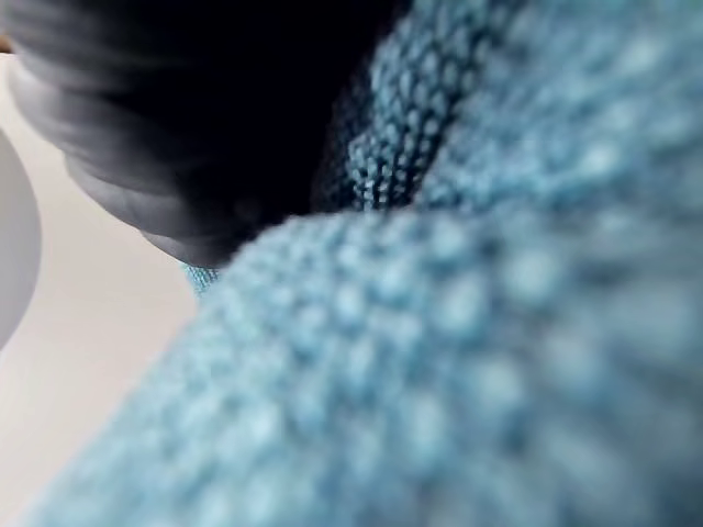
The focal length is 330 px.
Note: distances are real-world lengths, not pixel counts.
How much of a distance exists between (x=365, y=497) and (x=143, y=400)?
0.096ft

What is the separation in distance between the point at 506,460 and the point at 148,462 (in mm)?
40

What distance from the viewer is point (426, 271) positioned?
0.040 metres

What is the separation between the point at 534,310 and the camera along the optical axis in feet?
0.150

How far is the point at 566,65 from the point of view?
1.21 inches

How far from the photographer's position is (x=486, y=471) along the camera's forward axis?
0.131 feet

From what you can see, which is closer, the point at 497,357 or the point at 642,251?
the point at 642,251

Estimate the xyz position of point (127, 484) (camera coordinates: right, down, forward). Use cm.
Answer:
(-2.1, 2.0, 3.2)

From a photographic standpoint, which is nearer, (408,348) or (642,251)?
(642,251)

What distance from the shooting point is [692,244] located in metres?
0.037

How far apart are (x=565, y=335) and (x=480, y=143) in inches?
1.05

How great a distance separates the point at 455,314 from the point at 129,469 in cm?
4.4

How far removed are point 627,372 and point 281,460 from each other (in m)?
0.039

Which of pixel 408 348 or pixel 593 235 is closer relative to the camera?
pixel 593 235

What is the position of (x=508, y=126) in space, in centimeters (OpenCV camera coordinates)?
(1.7, -1.6, 3.5)

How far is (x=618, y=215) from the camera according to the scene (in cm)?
2.7

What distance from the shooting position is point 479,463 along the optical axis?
4.0cm

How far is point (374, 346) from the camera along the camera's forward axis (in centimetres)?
3.6

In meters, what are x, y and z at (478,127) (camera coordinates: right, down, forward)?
(0.015, -0.017, 0.038)

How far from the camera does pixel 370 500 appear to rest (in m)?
0.027
